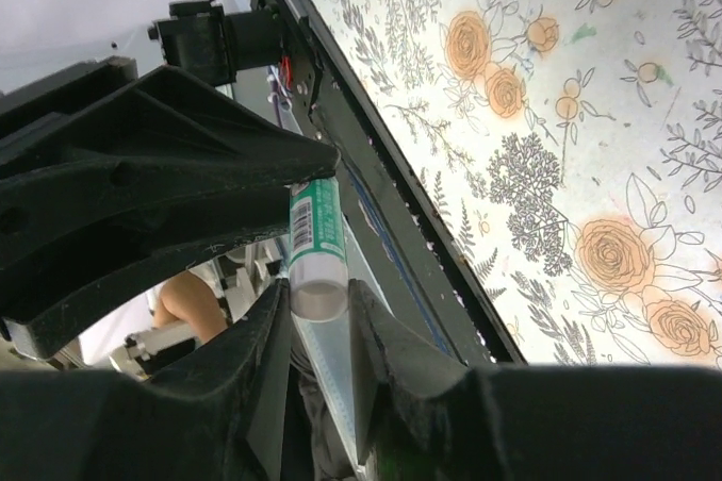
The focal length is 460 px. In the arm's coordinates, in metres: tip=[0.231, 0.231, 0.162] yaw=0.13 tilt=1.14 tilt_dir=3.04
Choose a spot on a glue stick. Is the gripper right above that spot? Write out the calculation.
Glue stick: pixel (320, 304)
Going straight down, the gripper lands at: (649, 175)
Gap right in the image ≈ 0.008 m (measured in the arm's xy plane; from this camera angle, the point appears left of the landing spot)
Gap up in the image ≈ 0.002 m
Image right, in the arm's axes = (cos(yaw), sin(yaw)) = (cos(0.13), sin(0.13)) = (0.992, 0.130)
Image up, in the arm's axes = (-sin(yaw), cos(yaw)) = (-0.130, 0.992)
Move = gap right × image right + gap up × image up = 0.008 × (0.992, 0.130) + 0.002 × (-0.130, 0.992) = (0.008, 0.003) m
Goal = tip + move = (0.231, 0.231) + (0.008, 0.003) = (0.239, 0.234) m
Distance to move = √(0.008² + 0.003²) = 0.009 m
Lined up (within 0.02 m)? 0.009 < 0.02, so yes
